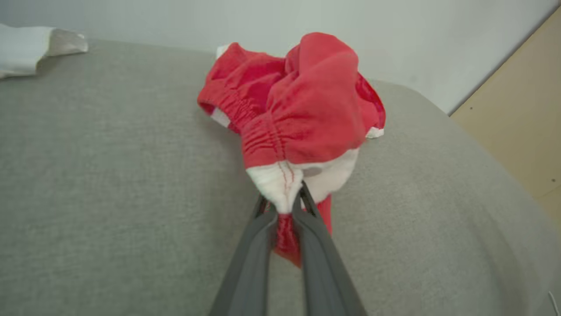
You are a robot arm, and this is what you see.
What is the depth separation between the point at (184, 296) and the point at (241, 23), the farther of the two? Approx. 41.5 cm
What is the depth separation between the point at (98, 224) and the point at (341, 206), the farther of the two? Approx. 6.9 cm
What is the depth separation between the point at (96, 81) and the point at (501, 238), the farther of the two? Approx. 4.7 cm
From the camera, how far is the point at (488, 23)? Approx. 80.4 cm
